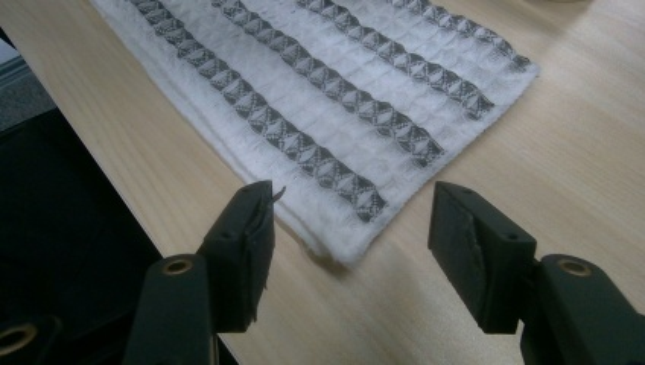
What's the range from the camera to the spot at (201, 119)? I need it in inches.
5.9 in
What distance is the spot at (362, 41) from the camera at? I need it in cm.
17.4 cm
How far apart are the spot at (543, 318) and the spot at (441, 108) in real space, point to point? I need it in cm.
11.0 cm
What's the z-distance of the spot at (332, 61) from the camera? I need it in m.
0.167 m
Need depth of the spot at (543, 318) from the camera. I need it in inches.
2.4 in
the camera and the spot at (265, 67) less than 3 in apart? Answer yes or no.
No
